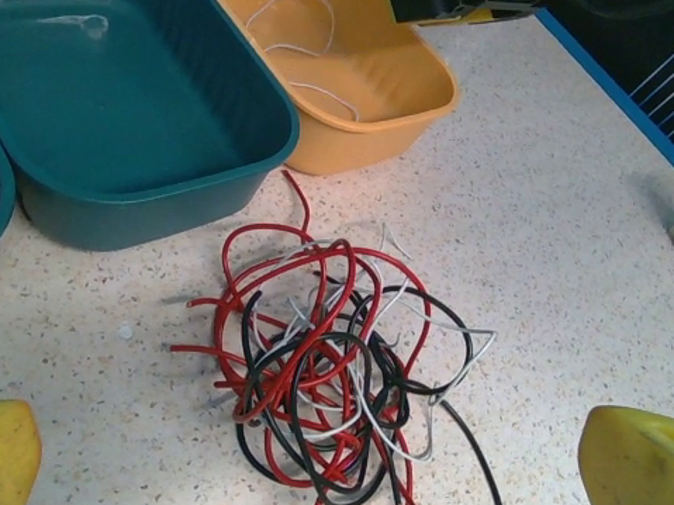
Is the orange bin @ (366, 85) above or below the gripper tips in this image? above
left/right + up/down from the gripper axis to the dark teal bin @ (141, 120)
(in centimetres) 11.3 cm left, 2.7 cm down
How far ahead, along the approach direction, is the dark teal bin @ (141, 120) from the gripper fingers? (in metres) approx. 0.292 m
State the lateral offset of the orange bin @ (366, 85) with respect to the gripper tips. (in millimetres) 50 mm right
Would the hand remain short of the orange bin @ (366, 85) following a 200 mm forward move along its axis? yes
